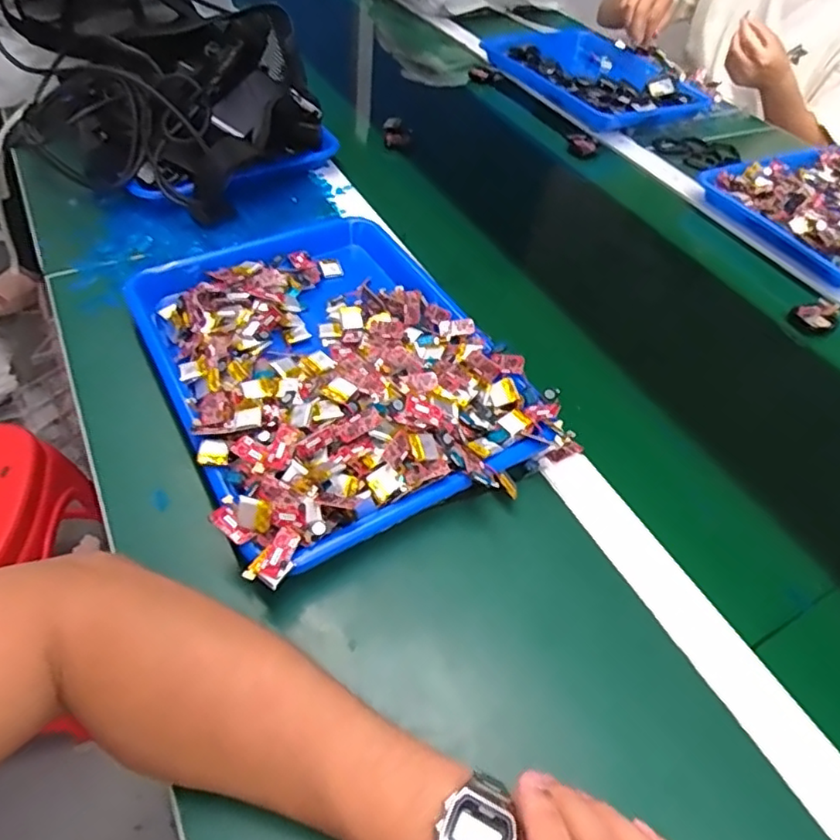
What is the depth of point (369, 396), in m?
0.483
